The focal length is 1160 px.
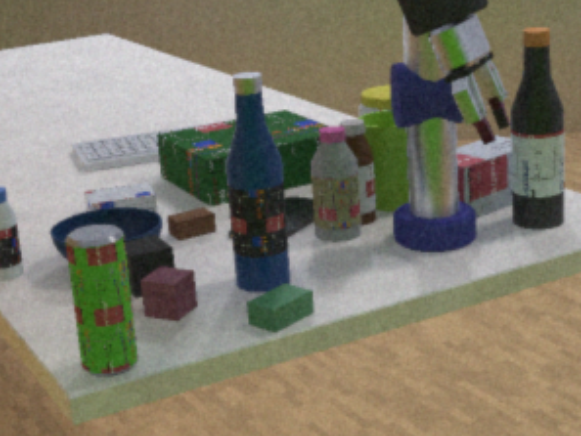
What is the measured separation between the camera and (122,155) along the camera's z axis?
5.764 feet

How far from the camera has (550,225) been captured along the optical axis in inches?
54.17

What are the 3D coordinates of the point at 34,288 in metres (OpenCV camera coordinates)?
(-0.288, 0.079, 1.305)

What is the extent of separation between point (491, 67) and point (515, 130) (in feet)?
1.058

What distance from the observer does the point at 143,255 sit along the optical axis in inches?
49.09

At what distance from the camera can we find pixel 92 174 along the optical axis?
1.722 metres

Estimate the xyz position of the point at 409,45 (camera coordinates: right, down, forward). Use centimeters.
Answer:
(13.1, -18.9, 127.5)

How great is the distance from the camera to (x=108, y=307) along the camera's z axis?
1058mm

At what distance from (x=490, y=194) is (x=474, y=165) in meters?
0.052

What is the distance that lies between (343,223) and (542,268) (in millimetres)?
235

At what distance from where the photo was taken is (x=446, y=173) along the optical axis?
4.324 ft

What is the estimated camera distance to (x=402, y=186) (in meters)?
1.456

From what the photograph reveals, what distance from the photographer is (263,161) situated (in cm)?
120.7

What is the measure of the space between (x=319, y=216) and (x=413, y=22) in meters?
0.432

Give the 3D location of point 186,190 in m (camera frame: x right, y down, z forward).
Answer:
(-0.143, -0.038, 1.604)

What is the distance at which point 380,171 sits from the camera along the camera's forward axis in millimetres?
1452
